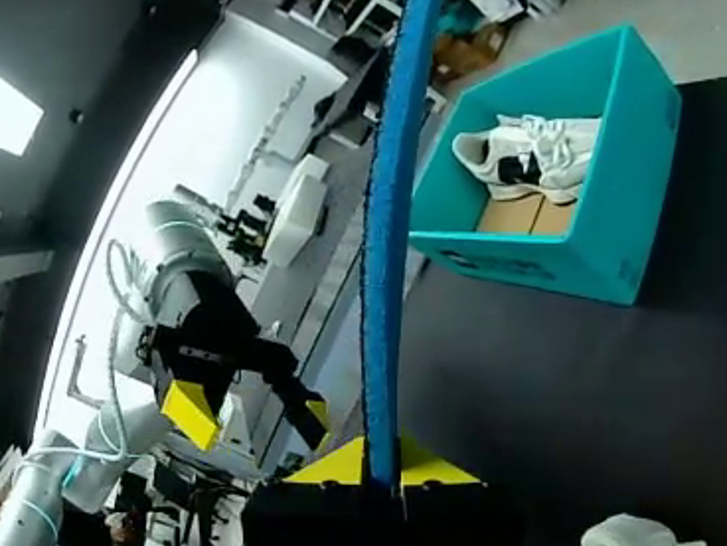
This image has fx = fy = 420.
Question: Distance of the spot at pixel (212, 36) from the lens?
Answer: 13.8ft

Question: whether the insole located at (396, 196) is farther from the viewer than the spot at pixel (554, 68)
Return a boolean.
Answer: False

Question: At what distance from the camera does the spot at pixel (198, 82) appear?
Answer: 13.8ft

Question: Which is farther from the spot the photo was taken from, the spot at pixel (439, 414) or the spot at pixel (50, 268)?
Answer: The spot at pixel (50, 268)

Question: What margin of depth does the spot at pixel (139, 28) have over the spot at pixel (447, 159)?
Answer: 10.0ft

Question: In the actual world, the spot at pixel (554, 68) is how far from the insole located at (396, 196)?
Answer: 1.8ft

